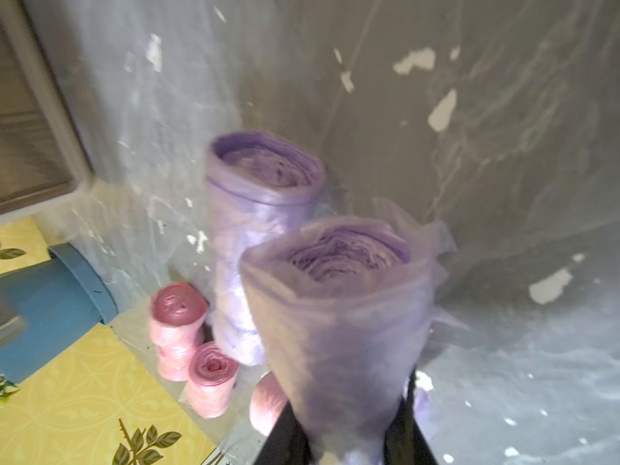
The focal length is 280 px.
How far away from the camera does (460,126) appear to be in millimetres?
70

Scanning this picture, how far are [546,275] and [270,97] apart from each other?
0.104 metres

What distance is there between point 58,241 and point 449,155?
1.988ft

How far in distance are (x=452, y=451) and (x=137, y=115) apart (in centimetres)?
23.5

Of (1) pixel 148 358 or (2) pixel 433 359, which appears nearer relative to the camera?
(2) pixel 433 359

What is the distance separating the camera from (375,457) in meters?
0.073

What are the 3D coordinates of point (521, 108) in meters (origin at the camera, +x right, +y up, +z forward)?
(0.049, 0.027, 0.060)

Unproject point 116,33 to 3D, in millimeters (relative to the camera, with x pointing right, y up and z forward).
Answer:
(-91, 89, 146)

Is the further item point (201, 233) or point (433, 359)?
point (201, 233)

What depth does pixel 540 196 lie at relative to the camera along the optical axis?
2.56 inches

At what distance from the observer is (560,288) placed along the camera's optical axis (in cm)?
7.1

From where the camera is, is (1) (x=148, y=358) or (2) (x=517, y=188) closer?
(2) (x=517, y=188)

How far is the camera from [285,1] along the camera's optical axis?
8.6cm

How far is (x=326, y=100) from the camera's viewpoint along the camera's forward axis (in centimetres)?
9.1

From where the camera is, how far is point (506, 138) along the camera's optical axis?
0.212ft

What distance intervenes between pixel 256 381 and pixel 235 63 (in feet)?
0.754

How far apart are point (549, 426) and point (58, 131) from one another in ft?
0.997

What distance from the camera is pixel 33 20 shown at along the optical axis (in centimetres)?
19.3

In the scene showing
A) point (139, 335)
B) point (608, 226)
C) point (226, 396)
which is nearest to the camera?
point (608, 226)

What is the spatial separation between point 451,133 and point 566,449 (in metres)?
0.115

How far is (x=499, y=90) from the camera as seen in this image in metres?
0.062

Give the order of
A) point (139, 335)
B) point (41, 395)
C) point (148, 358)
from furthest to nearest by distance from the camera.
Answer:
point (41, 395) > point (148, 358) > point (139, 335)

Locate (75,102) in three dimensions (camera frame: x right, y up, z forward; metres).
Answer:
(-0.159, 0.083, 0.212)
